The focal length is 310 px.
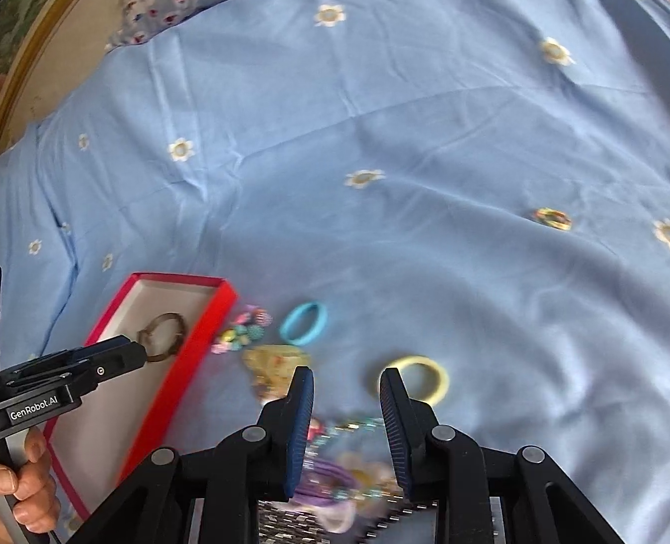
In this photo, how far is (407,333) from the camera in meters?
0.193

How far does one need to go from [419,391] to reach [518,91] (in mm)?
374

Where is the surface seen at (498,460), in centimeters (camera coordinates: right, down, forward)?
(4.5, 5.0, 6.3)

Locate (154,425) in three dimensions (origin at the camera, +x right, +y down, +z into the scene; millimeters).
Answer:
(-152, 124, 200)

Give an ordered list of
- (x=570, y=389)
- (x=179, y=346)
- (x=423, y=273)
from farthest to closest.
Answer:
(x=179, y=346)
(x=423, y=273)
(x=570, y=389)

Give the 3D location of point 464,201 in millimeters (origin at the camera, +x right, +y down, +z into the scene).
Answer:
(112, -63, 245)

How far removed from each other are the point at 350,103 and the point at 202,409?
406 mm

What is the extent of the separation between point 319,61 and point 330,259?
12.94 inches

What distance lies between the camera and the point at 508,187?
0.251 m

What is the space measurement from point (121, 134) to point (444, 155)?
1.884 feet

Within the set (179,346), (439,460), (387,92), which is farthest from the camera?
(387,92)

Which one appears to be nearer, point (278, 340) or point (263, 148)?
point (278, 340)

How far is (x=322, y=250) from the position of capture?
0.889 feet

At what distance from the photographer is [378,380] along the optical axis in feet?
0.595

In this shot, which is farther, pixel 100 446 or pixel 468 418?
pixel 100 446

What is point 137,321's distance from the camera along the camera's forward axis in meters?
0.334

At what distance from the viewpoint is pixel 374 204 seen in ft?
0.977

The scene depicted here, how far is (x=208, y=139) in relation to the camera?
445mm

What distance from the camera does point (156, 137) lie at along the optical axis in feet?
1.443

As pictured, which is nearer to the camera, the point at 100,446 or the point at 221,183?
the point at 100,446

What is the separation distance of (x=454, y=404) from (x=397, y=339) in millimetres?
59

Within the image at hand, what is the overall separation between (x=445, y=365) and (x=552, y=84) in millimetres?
383

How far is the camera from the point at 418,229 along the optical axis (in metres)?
0.251
